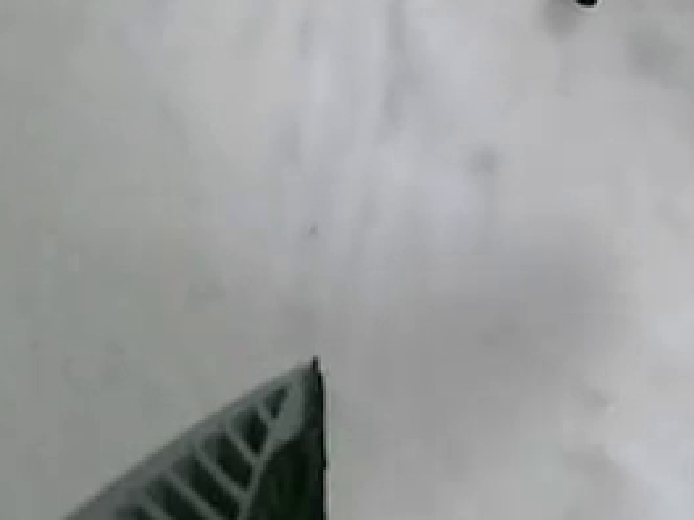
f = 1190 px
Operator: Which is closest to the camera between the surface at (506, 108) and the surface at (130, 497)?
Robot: the surface at (130, 497)
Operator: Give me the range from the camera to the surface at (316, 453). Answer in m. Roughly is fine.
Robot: approx. 0.12 m
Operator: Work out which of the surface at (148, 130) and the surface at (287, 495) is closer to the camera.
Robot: the surface at (287, 495)
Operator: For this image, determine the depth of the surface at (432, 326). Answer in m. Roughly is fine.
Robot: approx. 0.16 m
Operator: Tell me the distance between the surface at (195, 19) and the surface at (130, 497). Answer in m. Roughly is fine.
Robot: approx. 0.08 m
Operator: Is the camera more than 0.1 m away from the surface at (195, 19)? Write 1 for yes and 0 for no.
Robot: 1
